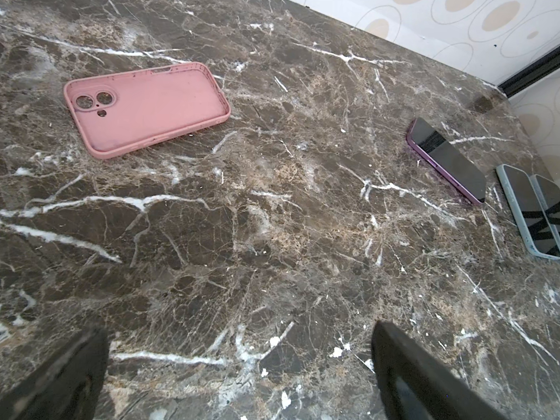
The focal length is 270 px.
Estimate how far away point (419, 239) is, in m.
0.34
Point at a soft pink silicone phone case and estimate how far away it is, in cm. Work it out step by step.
Position in the image: (168, 101)
Edges: (76, 124), (214, 80)
Size in the image = sqrt((214 - 76)^2 + (124 - 80)^2) = 145 px
Actual size ≈ 15.1 cm
Distance from the camera = focal length * actual size / size in the image = 270 * 15.1 / 145 = 28.1 cm
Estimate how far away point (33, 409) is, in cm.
6.2
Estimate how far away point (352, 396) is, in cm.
23.0
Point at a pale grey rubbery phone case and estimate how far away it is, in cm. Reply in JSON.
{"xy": [533, 250], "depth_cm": 40.7}
